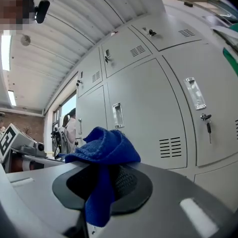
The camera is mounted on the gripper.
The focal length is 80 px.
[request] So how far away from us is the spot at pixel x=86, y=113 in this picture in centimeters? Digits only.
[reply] 43.7
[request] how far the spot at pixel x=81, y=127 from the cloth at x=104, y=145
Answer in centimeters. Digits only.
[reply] 43.6
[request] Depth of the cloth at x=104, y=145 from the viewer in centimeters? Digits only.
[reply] 7.7
